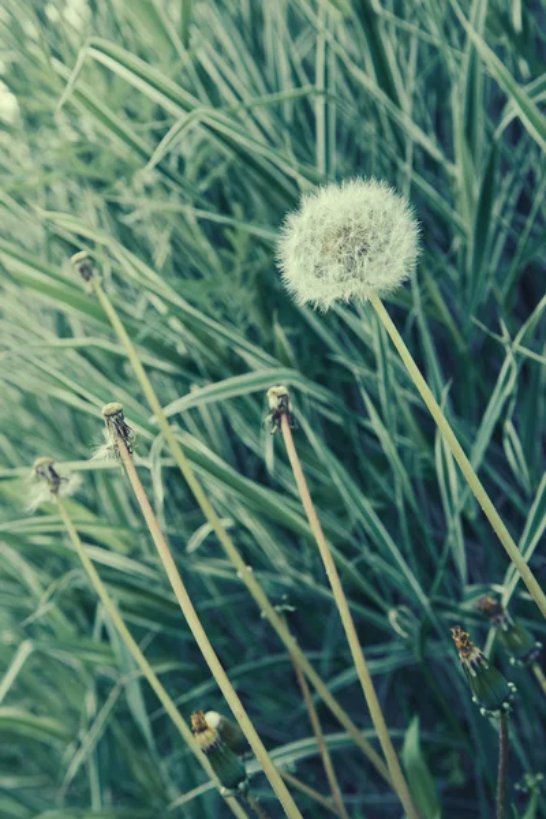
**Question:** How wide must the gripper open to fit around the fluffy white sphere?
**Answer:** About 0.042 m, judging by the image.

